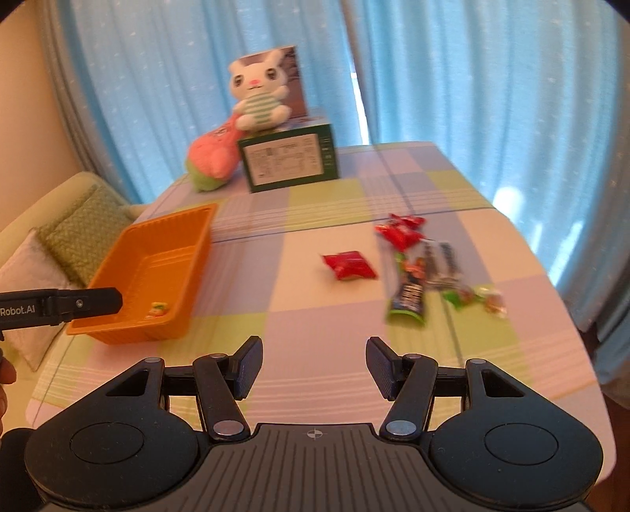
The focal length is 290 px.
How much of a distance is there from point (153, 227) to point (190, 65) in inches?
27.20

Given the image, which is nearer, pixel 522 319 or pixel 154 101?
pixel 522 319

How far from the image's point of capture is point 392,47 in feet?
2.134

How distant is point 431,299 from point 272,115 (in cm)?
47.9

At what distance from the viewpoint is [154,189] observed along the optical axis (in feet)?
4.290

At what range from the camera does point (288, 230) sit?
50.5 centimetres

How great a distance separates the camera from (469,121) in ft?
2.298

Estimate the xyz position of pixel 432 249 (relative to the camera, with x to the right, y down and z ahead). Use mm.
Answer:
(160, -33, 379)

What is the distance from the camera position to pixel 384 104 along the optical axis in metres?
0.767

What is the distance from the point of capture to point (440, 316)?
32.2 centimetres

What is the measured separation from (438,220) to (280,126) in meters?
0.393

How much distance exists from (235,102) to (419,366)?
108.2cm

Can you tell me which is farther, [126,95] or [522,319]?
[126,95]

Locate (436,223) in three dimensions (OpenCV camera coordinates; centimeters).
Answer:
(20.1, -8.1, 45.3)

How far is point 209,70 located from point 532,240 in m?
1.278

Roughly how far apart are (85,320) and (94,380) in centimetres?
9.4

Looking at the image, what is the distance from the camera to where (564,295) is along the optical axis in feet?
3.192

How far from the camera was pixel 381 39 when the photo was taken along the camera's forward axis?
0.629m

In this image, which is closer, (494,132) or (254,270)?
(254,270)

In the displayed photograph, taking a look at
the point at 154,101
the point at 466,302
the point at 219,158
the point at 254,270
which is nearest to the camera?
the point at 466,302

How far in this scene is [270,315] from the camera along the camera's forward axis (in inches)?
14.67

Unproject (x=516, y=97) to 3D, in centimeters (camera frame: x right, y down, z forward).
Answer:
(58.3, -50.8, 58.7)

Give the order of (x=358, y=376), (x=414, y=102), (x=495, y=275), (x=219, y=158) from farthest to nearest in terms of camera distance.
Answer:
(x=414, y=102)
(x=219, y=158)
(x=495, y=275)
(x=358, y=376)
